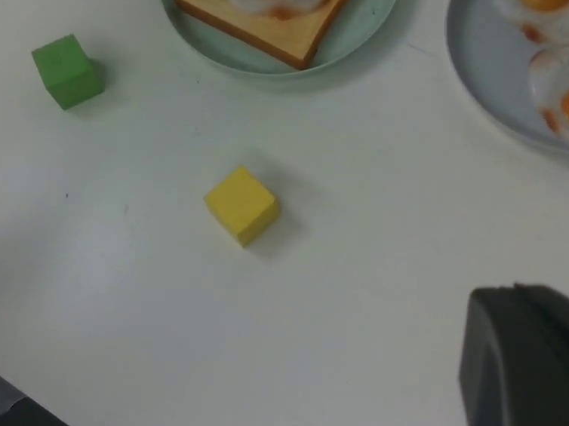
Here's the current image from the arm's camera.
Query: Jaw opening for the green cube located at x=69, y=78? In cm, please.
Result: around 3.6 centimetres
